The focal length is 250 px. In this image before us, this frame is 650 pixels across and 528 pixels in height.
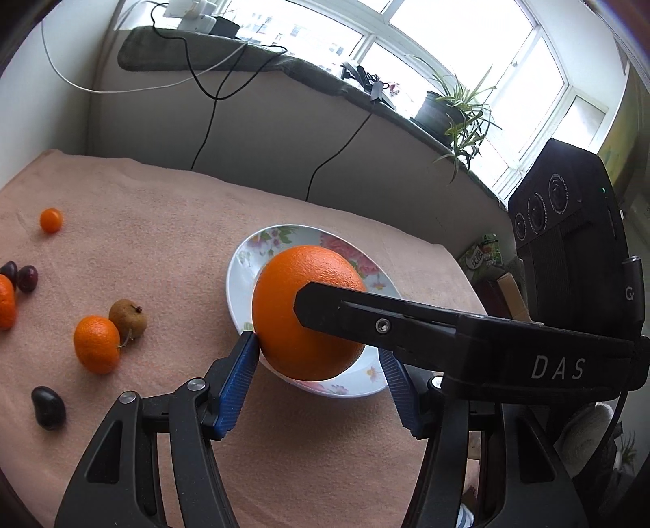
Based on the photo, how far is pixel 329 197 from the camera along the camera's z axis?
53.0 cm

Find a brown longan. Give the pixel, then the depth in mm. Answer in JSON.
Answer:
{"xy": [128, 318], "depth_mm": 128}

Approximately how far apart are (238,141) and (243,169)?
5.8 cm

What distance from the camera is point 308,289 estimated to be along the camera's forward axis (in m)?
0.10

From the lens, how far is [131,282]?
162mm

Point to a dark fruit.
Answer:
[48,406]

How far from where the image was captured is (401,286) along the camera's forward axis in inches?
13.47

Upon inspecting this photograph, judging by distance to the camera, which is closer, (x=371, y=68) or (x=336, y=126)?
(x=336, y=126)

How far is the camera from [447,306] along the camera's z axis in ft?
1.23

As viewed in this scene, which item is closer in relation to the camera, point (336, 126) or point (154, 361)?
point (154, 361)

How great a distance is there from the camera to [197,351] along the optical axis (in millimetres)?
158

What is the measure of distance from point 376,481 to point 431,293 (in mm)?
297

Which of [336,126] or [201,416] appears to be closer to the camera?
[201,416]

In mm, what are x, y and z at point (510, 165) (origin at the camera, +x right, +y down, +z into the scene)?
(1548, -853, 1454)

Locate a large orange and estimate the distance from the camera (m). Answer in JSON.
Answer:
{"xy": [278, 310], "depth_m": 0.112}

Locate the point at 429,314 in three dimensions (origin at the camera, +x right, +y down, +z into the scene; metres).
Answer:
(0.034, 0.014, 0.071)

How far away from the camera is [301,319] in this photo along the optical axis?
0.10 meters

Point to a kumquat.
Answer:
[51, 220]

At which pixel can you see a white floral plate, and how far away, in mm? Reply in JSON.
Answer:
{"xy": [244, 260], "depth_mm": 202}

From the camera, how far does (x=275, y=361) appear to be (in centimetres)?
11.3

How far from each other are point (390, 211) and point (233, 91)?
1.499ft

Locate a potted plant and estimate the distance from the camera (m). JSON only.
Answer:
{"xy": [455, 110], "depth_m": 0.419}

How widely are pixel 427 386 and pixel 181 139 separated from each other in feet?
1.59
